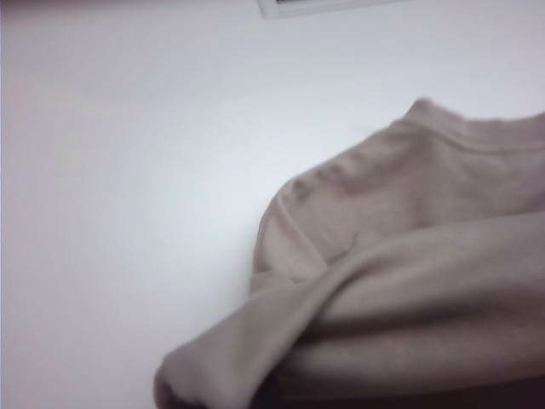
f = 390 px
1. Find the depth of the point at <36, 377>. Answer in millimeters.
189 millimeters
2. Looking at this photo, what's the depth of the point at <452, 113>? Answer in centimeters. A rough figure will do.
26 centimeters
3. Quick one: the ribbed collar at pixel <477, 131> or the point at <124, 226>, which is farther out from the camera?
The ribbed collar at pixel <477, 131>
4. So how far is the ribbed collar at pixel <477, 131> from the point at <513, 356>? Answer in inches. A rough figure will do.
6 inches
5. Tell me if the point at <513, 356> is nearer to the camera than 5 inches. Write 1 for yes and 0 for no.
0
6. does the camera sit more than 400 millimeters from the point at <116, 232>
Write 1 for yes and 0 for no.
0
